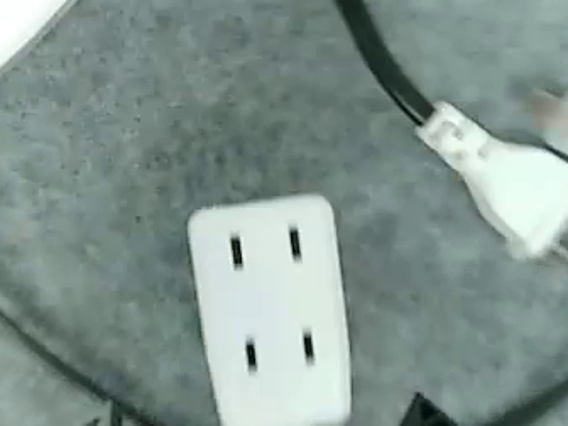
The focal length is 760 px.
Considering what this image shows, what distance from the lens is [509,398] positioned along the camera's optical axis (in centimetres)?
18.6

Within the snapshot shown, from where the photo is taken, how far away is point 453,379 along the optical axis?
0.184m

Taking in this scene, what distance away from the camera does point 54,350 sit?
16.5 cm

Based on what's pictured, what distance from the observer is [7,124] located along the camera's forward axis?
16.5cm

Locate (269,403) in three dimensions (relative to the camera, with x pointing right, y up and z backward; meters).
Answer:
(-0.003, -0.040, -0.157)

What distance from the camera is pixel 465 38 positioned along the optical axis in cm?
18.7

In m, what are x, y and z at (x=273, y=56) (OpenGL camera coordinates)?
(-0.003, 0.035, -0.178)

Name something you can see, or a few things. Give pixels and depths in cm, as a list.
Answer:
- white outlet socket [271,320]: 15.7 cm

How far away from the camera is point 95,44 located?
0.170m

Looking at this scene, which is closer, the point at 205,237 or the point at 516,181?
the point at 205,237

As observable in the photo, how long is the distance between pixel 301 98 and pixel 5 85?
0.066m

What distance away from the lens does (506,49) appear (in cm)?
18.9

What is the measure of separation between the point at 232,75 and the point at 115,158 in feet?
0.106

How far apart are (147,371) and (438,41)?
0.331 ft

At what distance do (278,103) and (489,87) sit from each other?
50 mm

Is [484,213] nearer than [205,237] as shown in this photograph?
No

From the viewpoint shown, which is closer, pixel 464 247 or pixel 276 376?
pixel 276 376

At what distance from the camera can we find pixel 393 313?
0.595 ft
